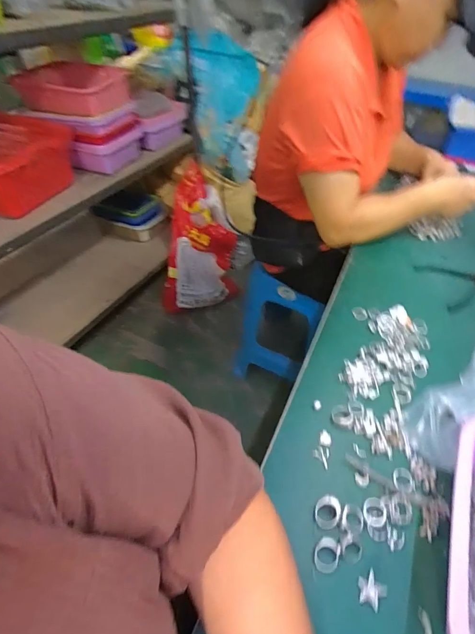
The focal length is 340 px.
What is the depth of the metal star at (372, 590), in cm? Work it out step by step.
Endpoints: (372, 569), (372, 610)
Physical size ≈ 3.8 cm
Size in pixels = 610 - 569 = 41 px
Depth = focal length · physical size / size in pixels = 340 · 3.8 / 41 = 31.5 cm
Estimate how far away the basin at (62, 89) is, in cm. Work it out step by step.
Endpoints: (10, 84), (130, 89)
Physical size ≈ 35.8 cm
Size in pixels = √((130 - 10)² + (89 - 84)²) = 120 px
Depth = focal length · physical size / size in pixels = 340 · 35.8 / 120 = 101.4 cm
